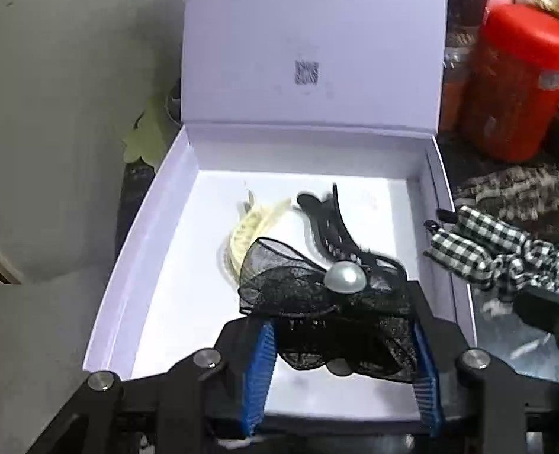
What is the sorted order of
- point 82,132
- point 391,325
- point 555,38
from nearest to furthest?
1. point 391,325
2. point 555,38
3. point 82,132

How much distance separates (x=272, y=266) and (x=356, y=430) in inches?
6.07

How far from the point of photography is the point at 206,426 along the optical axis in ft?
0.215

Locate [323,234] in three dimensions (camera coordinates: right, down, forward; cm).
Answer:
(3.4, 0.6, 28.0)

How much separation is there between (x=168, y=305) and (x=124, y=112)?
0.312 metres

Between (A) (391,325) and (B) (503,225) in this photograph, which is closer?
(A) (391,325)

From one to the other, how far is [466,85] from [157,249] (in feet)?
1.072

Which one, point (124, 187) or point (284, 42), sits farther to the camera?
point (124, 187)

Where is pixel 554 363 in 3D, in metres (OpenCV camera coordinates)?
(0.199, 0.111, 0.202)

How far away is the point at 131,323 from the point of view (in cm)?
23.8

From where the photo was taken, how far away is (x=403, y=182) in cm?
32.1

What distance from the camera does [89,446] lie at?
0.180 feet

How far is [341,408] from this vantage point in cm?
21.4

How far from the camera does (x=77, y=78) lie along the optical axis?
0.401 m

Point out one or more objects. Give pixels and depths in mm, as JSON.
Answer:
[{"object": "cream hair clip", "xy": [251, 227], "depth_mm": 289}, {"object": "black hair clip", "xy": [325, 221], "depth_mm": 281}, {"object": "black-and-white checked scrunchie", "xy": [508, 254], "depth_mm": 127}, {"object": "open lilac gift box", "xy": [159, 215], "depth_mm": 280}, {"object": "red canister", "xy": [517, 85], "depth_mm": 260}, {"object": "pearl", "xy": [345, 277], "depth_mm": 96}]

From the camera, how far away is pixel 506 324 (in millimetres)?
230

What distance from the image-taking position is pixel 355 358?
104 millimetres

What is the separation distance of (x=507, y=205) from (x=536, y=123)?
9.1cm
